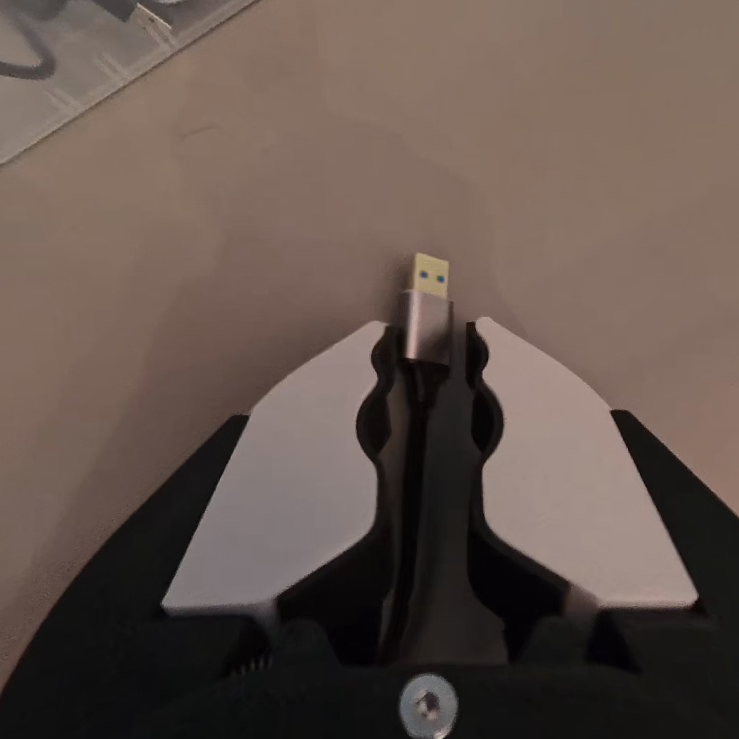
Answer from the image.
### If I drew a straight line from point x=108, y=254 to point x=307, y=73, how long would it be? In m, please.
Straight line: 0.099 m.

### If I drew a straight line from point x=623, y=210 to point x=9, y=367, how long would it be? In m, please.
Straight line: 0.216 m.

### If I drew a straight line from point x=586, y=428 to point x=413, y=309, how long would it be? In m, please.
Straight line: 0.068 m.

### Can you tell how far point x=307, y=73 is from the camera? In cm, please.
About 19.0 cm from the camera.

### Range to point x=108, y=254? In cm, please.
19.8 cm.

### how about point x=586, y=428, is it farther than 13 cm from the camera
No.

